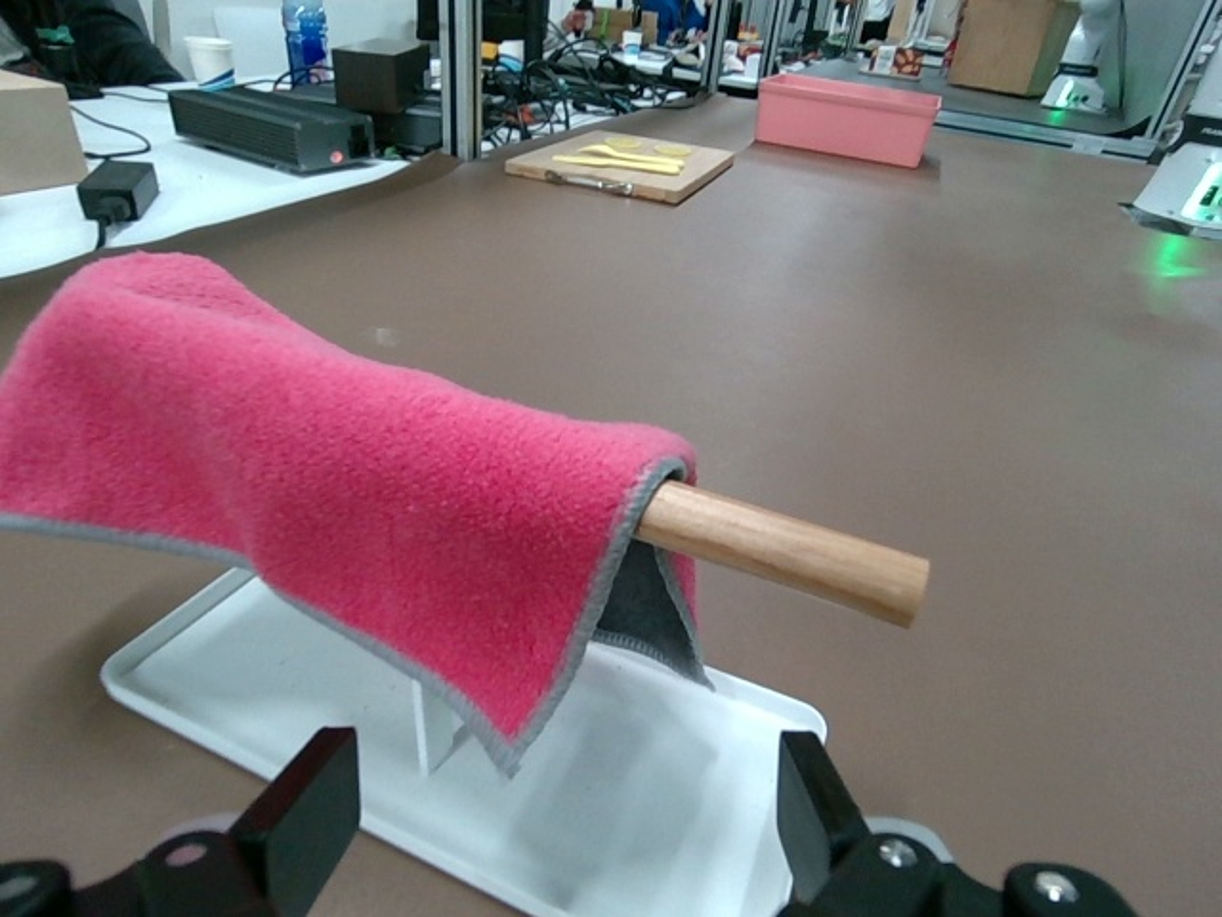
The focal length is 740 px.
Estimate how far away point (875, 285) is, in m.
0.733
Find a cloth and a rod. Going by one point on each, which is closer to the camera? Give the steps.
Cloth: pixel (327, 480), depth ≈ 18.0 cm
Rod: pixel (783, 551), depth ≈ 15.2 cm
Comparison: 15.2 < 18.0
Closer: rod
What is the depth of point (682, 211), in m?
0.915
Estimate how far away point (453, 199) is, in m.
0.861
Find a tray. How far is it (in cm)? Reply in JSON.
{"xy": [631, 805], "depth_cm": 23.9}
